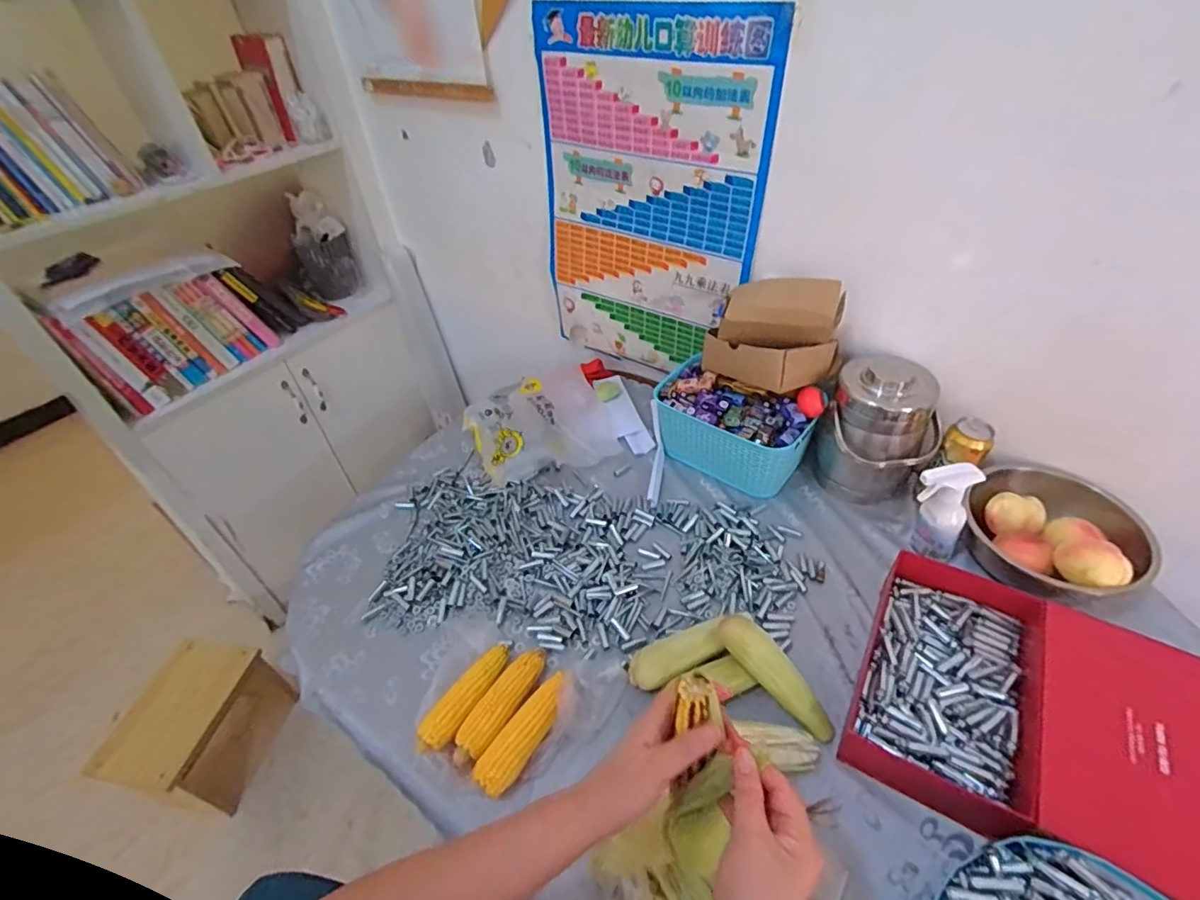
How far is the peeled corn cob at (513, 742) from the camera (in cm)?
68.3
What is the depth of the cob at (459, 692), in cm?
72.9
